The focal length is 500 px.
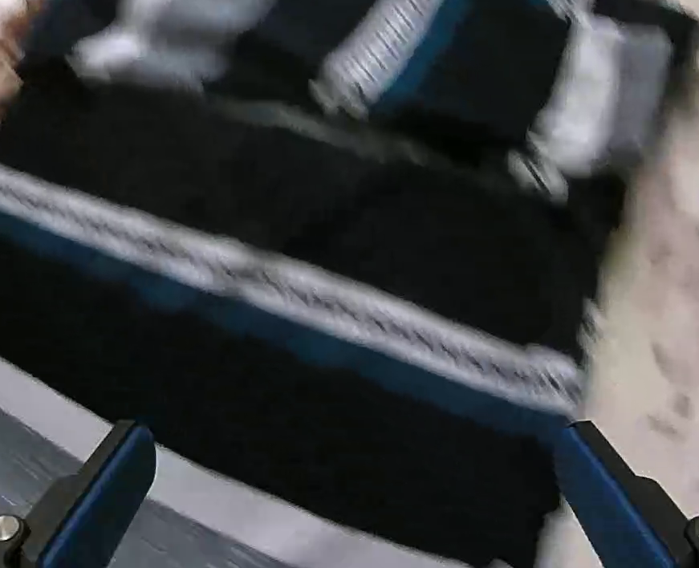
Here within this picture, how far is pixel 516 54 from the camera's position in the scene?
0.25 metres

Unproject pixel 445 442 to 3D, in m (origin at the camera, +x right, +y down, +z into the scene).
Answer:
(0.046, 0.077, 0.224)

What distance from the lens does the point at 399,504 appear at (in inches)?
8.70

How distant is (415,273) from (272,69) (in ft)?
0.47

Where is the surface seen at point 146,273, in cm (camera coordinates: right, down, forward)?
(-10.8, -0.5, 24.4)

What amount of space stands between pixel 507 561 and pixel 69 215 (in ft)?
1.02

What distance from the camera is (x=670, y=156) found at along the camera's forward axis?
0.855 ft

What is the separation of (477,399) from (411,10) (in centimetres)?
23.2

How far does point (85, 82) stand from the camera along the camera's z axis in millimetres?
268

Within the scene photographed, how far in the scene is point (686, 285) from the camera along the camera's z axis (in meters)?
0.24

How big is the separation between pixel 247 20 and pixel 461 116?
5.86 inches

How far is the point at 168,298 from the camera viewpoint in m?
0.24

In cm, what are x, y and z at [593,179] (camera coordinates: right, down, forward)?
(12.9, -5.5, 23.0)

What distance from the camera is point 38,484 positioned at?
0.23 metres

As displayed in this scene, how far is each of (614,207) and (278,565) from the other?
10.30 inches

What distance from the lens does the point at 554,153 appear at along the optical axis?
231 mm

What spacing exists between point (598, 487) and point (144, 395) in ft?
0.72

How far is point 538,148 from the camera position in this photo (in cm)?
23.5

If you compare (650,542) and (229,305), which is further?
(229,305)

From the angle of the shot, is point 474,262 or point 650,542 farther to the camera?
point 474,262
